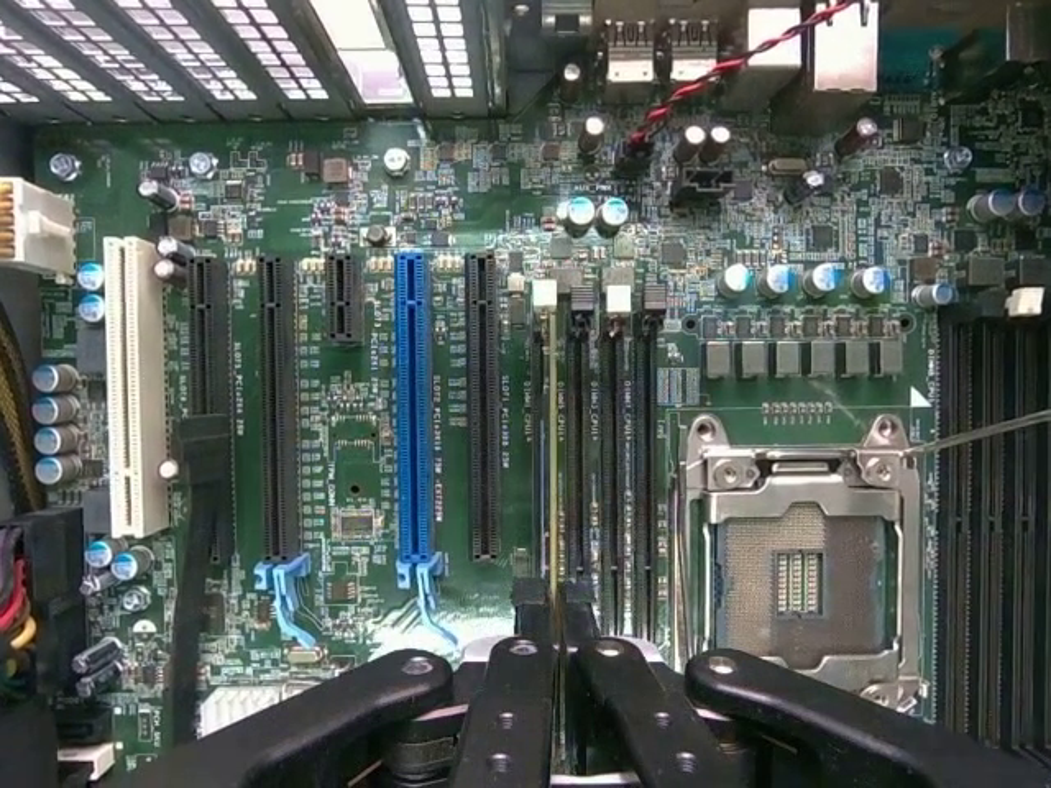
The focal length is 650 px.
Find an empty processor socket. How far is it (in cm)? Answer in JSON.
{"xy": [800, 567], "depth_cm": 19.7}
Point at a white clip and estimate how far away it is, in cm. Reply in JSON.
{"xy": [546, 296], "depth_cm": 17.8}
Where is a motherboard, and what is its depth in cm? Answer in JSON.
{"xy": [362, 442], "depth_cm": 19.7}
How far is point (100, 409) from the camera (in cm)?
19.6
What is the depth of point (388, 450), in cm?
19.7
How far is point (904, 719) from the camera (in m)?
0.085
